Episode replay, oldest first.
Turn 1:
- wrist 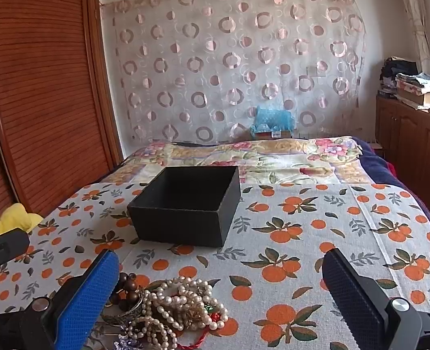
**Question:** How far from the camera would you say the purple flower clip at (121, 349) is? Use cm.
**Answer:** 18.0

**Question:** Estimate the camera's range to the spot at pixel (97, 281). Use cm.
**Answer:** 8.5

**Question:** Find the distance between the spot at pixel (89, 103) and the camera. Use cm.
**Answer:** 124.1

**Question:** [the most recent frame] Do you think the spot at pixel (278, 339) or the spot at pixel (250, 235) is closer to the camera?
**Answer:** spot at pixel (278, 339)

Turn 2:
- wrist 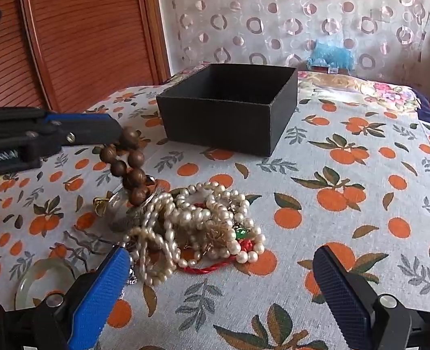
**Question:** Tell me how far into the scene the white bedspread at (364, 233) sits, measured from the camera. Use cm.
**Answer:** 15.7

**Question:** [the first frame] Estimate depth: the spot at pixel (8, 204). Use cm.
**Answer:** 73.0

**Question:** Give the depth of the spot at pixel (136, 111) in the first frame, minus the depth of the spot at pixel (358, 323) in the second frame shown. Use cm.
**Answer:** 221.5

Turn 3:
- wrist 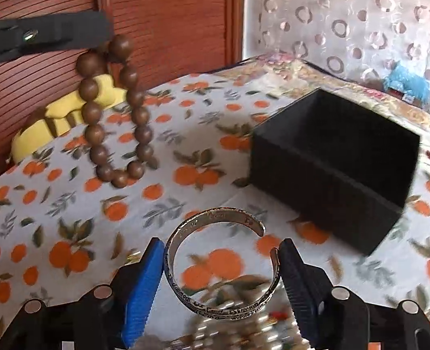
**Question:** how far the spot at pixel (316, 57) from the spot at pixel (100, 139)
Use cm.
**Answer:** 211.4

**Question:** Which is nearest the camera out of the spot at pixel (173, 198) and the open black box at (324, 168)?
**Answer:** open black box at (324, 168)

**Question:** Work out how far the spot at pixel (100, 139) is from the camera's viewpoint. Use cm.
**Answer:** 12.8

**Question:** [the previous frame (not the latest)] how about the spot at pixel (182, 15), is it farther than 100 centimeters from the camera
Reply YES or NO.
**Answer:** YES.

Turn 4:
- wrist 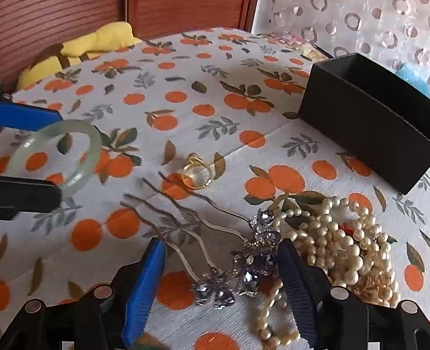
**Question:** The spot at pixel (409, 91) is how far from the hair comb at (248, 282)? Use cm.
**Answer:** 27.3

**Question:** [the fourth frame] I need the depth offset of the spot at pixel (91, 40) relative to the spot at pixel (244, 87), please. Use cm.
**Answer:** 24.2

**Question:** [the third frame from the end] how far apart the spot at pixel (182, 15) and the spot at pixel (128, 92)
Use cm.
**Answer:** 194.2

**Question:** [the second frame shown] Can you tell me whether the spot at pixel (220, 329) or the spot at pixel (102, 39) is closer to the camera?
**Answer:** spot at pixel (220, 329)

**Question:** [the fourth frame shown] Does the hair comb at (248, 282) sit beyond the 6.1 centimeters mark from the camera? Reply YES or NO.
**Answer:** YES.

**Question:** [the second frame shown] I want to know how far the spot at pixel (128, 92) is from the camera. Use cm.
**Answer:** 47.5

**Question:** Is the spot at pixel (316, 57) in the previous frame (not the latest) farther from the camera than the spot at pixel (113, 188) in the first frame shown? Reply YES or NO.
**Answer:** YES.

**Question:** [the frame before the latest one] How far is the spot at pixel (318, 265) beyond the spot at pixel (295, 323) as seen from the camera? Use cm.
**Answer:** 3.7

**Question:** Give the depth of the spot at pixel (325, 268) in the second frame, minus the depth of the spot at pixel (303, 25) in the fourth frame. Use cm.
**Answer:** -165.9

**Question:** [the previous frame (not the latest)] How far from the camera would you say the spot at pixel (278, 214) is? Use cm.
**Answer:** 19.8

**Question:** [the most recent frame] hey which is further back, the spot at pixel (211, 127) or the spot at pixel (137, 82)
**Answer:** spot at pixel (137, 82)

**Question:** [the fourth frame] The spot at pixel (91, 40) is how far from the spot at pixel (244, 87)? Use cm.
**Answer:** 47.5

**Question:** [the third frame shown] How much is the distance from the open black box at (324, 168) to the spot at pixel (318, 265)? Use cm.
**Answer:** 7.0

